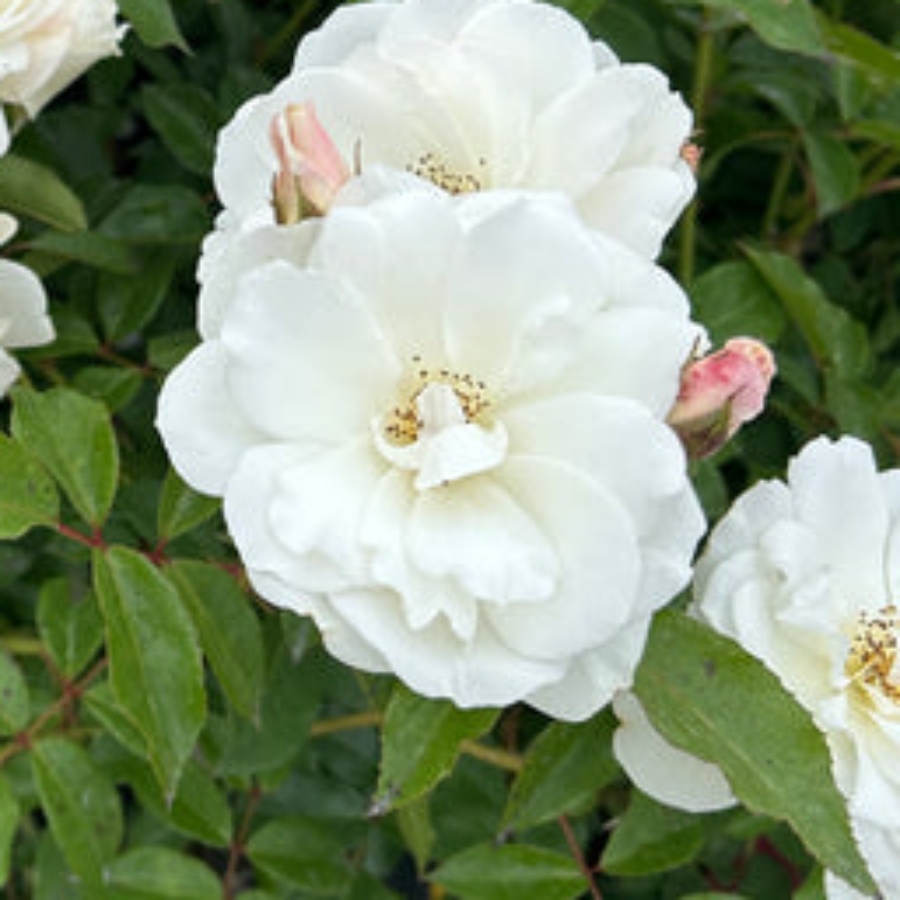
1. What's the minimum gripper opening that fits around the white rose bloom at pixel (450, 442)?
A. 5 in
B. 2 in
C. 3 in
C
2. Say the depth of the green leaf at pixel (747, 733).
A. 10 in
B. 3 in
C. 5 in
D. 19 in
D
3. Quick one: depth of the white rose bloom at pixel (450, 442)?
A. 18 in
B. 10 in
A
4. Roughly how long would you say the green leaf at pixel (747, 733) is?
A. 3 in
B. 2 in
B
